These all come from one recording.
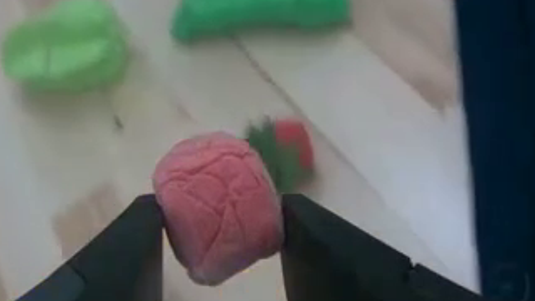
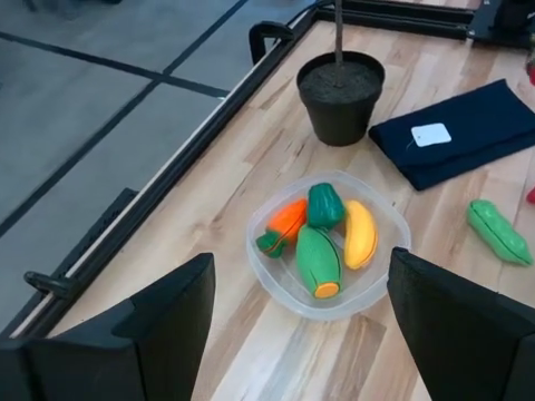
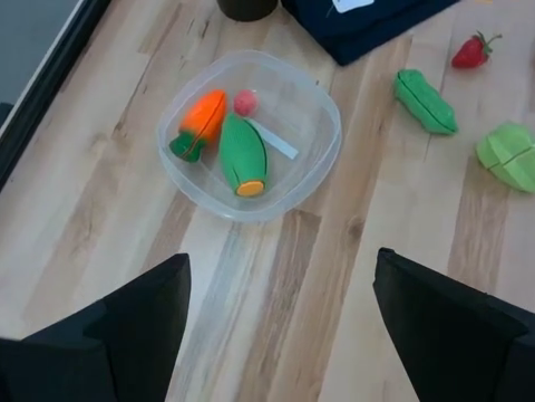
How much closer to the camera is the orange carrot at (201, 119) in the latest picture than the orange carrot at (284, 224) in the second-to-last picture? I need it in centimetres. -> 6cm
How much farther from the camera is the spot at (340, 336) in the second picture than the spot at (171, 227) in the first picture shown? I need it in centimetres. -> 29cm
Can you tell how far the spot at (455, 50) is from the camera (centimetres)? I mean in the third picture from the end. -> 26cm
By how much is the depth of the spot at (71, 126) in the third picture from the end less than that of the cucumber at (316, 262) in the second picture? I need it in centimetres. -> 11cm
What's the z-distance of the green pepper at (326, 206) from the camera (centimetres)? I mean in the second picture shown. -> 43cm
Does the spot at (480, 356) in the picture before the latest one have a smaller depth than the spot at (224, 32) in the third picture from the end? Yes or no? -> yes
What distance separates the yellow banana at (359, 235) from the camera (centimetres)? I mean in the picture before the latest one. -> 42cm
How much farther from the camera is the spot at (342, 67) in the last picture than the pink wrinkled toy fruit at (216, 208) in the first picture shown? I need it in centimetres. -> 35cm
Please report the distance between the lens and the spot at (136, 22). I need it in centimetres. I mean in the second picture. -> 276cm
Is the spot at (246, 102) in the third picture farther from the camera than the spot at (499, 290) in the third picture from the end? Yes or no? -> yes
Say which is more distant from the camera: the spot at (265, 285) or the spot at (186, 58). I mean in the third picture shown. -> the spot at (186, 58)
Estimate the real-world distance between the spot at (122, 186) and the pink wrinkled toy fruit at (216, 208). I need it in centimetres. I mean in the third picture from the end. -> 18cm
